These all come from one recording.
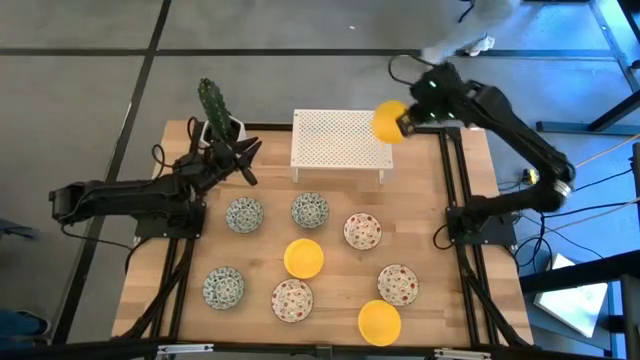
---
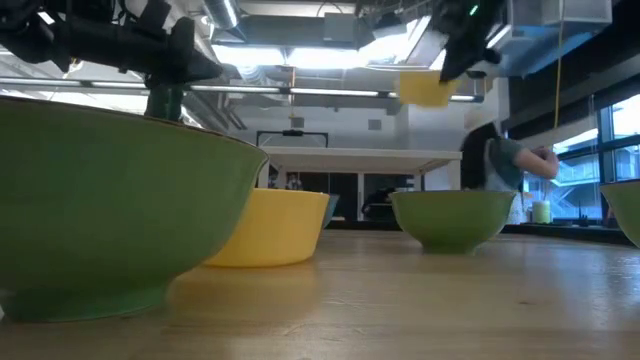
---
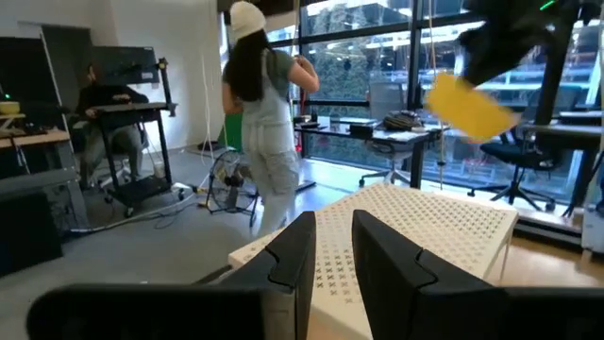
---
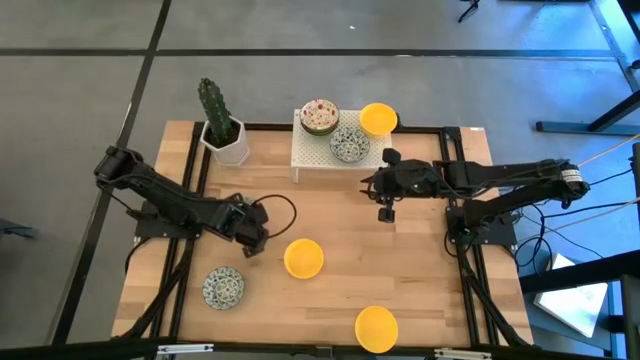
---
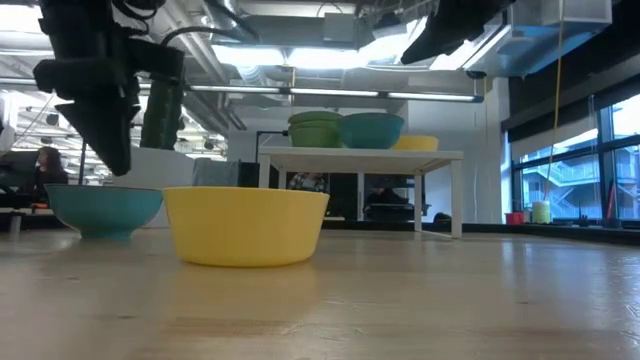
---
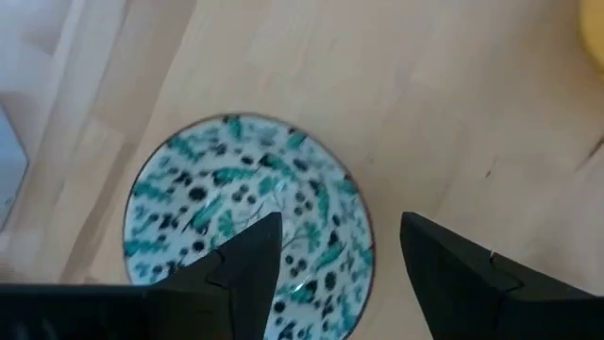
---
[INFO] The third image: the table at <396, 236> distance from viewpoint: 8 cm
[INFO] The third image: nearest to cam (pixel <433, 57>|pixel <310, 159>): pixel <433, 57>
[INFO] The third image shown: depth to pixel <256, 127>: 161 cm
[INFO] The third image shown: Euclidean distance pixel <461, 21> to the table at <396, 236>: 363 cm
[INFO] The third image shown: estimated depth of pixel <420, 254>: 7 cm
